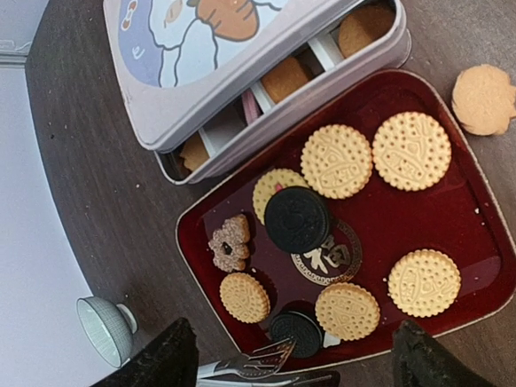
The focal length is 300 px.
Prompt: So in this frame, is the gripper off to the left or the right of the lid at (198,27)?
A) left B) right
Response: B

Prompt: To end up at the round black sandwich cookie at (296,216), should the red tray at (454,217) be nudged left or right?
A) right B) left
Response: B

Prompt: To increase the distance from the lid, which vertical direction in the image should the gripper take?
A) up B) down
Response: B

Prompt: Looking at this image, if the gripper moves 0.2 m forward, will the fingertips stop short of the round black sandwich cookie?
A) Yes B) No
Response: B

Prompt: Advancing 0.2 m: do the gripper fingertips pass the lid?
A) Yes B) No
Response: A

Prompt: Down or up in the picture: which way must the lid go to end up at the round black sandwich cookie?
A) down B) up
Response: A

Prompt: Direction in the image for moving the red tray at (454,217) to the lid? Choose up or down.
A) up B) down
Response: A

